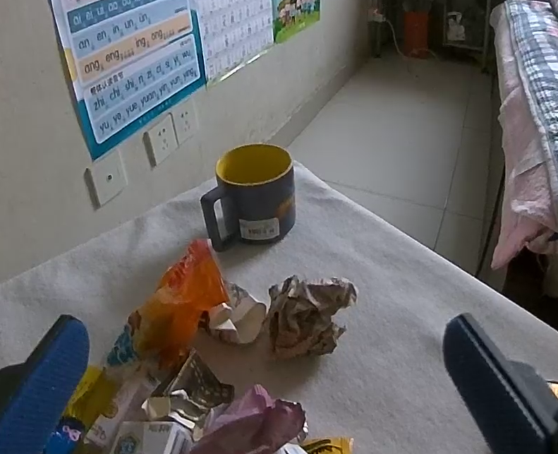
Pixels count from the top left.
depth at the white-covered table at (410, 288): 42.0cm.
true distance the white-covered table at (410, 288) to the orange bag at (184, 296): 22.6cm.
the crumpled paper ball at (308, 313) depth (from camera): 34.8cm.
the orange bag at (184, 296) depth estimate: 32.2cm.
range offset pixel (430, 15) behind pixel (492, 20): 48.7cm.
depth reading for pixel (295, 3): 134.4cm.
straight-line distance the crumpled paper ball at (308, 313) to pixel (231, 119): 92.4cm.
